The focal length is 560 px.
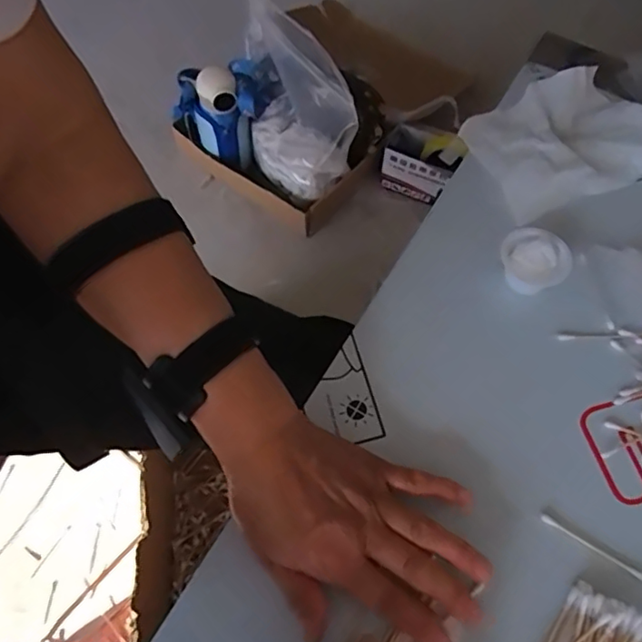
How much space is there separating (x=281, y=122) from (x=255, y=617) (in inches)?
32.94

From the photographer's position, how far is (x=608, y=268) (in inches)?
17.02

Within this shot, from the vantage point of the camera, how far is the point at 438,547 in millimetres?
316

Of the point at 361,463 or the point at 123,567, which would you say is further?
the point at 123,567

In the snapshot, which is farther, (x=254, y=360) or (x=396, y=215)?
(x=396, y=215)

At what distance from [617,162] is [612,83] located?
0.12 m

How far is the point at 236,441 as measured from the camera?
1.044 ft

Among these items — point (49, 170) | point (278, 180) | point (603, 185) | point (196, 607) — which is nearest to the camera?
point (49, 170)

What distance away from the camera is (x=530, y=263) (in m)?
0.41

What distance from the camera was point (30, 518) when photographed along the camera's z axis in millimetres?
778

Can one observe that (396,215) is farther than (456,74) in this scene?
No

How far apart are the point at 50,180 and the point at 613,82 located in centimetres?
52.8

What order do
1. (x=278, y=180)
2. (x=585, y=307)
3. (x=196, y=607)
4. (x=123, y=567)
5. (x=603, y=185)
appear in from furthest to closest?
(x=278, y=180)
(x=123, y=567)
(x=603, y=185)
(x=585, y=307)
(x=196, y=607)

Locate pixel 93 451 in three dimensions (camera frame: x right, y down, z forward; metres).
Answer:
(-0.160, 0.093, 0.413)

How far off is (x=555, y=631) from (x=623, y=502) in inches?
3.80

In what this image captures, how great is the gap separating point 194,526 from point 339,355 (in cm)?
46.9

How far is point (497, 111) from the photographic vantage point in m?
0.53

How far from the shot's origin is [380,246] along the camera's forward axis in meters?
1.04

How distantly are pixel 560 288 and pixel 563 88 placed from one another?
0.23 metres

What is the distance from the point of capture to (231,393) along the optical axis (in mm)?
320

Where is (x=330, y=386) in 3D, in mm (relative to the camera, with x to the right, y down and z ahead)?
(8, 47, 397)

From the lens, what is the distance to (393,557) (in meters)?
0.31

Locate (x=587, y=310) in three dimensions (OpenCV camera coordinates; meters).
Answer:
(0.209, -0.009, 0.417)
